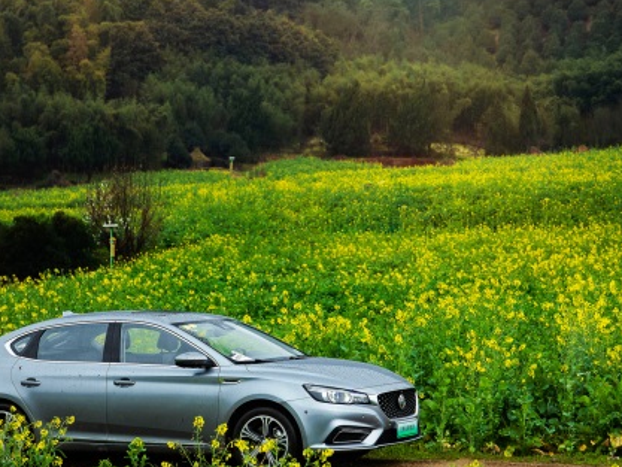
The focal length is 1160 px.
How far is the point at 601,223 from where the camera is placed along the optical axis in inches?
1558

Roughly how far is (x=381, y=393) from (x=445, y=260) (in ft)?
61.6

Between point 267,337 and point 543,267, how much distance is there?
42.5ft

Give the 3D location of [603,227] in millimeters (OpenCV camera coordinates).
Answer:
(9227, -191, 36438)

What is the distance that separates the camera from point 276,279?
27.6 metres

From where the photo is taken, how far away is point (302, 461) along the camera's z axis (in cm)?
1173

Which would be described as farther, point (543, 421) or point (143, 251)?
point (143, 251)

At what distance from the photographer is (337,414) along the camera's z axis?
11302 millimetres

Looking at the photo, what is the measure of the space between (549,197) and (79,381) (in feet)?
113

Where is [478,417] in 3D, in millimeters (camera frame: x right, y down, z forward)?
(1940, 2130, 13377)

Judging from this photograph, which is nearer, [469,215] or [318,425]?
[318,425]

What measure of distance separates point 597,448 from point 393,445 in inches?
93.3

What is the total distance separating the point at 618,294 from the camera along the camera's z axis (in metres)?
19.8

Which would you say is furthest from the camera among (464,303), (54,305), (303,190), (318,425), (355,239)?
(303,190)

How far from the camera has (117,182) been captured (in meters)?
44.1

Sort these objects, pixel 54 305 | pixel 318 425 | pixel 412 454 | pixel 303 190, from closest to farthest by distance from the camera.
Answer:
pixel 318 425
pixel 412 454
pixel 54 305
pixel 303 190

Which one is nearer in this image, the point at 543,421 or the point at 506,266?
the point at 543,421

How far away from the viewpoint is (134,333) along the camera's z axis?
12.6 meters

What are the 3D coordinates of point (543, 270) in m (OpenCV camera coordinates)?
(5.04, 0.81, 25.01)

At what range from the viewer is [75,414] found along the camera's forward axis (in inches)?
490

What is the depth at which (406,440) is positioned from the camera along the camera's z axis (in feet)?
38.9

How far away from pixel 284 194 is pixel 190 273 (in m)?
24.8

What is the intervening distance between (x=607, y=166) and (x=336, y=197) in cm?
1271
